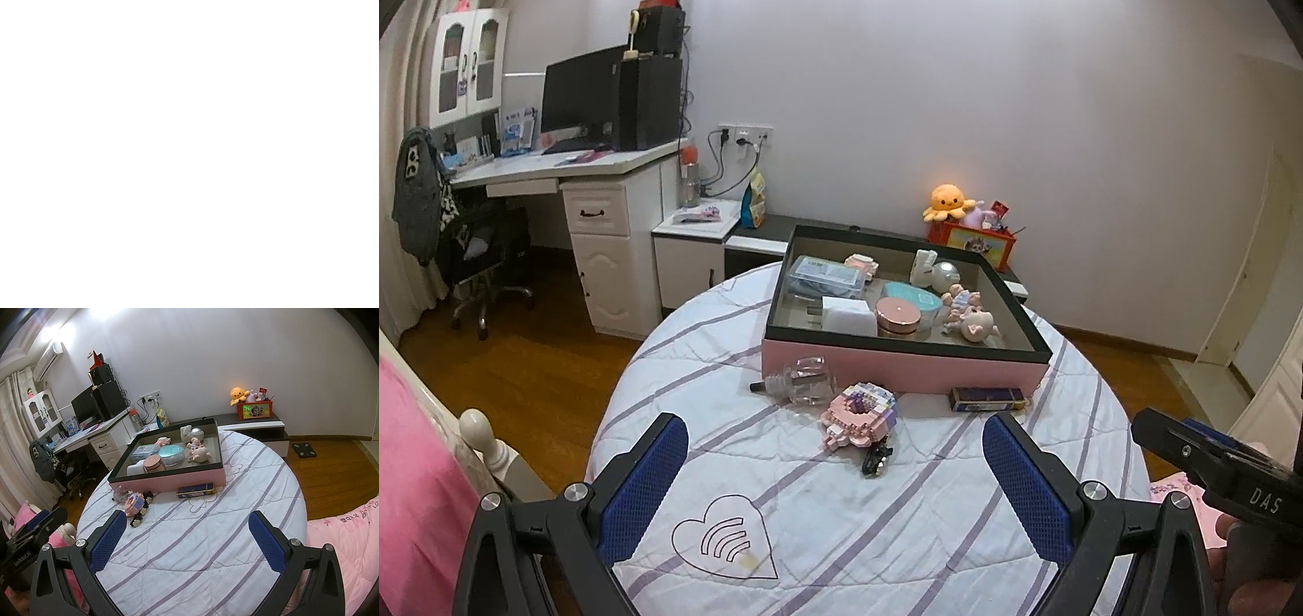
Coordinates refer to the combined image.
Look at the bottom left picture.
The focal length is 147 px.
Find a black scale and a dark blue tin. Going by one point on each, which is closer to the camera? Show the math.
Black scale: at (304, 450), depth ≈ 118.8 cm
Dark blue tin: at (195, 491), depth ≈ 28.4 cm
Depths: 28.4 < 118.8
Closer to the camera: dark blue tin
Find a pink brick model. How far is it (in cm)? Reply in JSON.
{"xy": [134, 503], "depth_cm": 27.3}
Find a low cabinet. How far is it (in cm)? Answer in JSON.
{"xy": [260, 426], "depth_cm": 102.8}
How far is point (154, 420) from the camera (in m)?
1.520
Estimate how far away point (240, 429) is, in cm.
108.0
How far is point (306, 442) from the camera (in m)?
1.280
